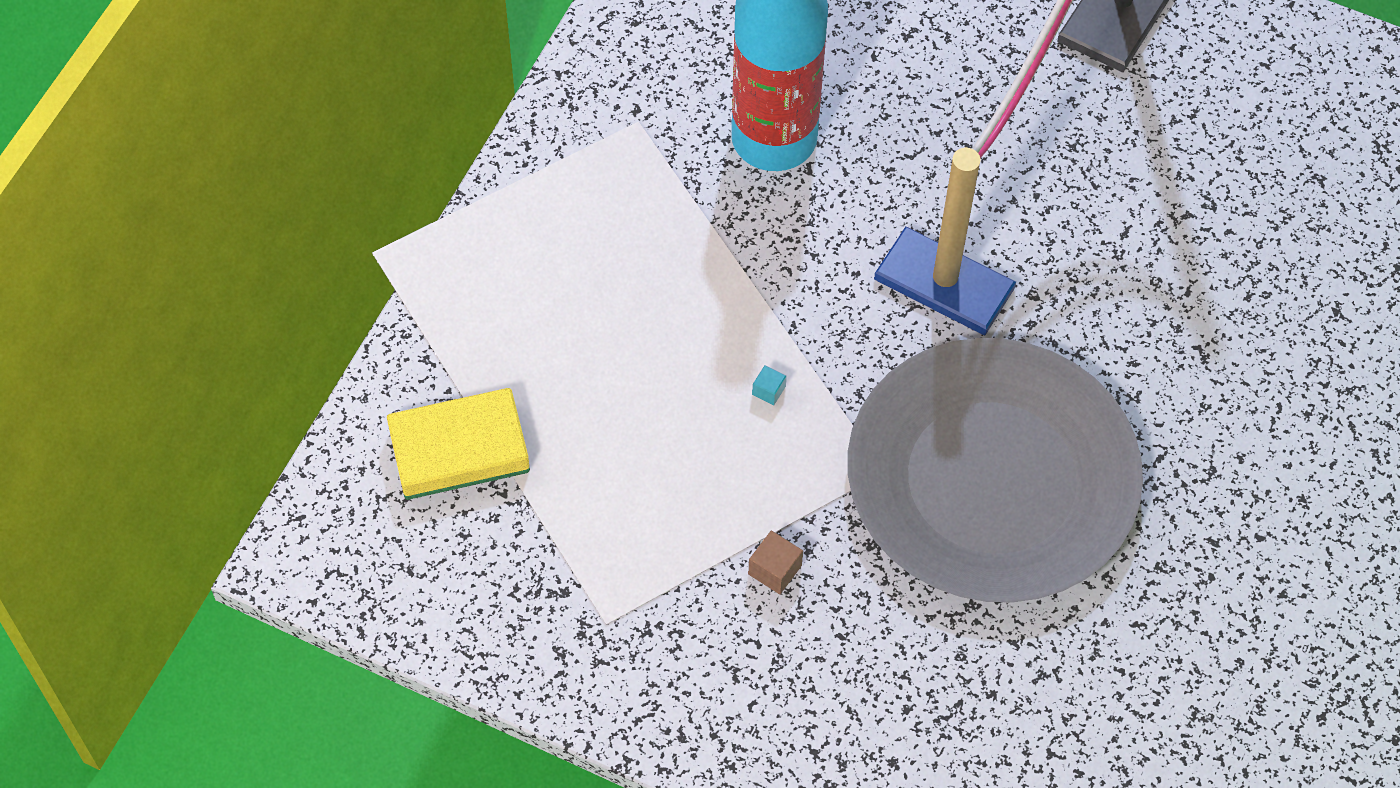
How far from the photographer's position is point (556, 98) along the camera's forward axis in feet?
7.477

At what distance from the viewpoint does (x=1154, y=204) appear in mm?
2231

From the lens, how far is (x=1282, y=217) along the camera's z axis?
2225 mm

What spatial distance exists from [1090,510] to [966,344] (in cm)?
17.4

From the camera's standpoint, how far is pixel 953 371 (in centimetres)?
213.3

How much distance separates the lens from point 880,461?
2096mm

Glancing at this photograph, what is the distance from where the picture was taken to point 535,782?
273.4 cm

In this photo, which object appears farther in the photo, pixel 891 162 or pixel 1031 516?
pixel 891 162

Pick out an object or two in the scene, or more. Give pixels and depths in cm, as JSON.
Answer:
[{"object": "cube", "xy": [775, 562], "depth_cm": 203.4}, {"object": "plate", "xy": [995, 470], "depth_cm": 210.2}]

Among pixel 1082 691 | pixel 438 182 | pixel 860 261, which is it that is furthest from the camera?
pixel 438 182

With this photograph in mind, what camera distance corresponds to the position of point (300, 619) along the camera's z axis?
2.042 metres

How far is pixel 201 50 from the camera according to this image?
7.472 feet

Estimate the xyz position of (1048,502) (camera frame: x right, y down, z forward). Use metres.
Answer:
(0.283, 0.088, 2.088)

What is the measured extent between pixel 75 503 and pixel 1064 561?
0.945 metres

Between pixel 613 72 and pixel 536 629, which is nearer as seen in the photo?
pixel 536 629

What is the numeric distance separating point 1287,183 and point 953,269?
32.4cm

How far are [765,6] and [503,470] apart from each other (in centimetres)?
42.9

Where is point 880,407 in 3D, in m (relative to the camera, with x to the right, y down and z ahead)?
(0.148, 0.011, 2.112)
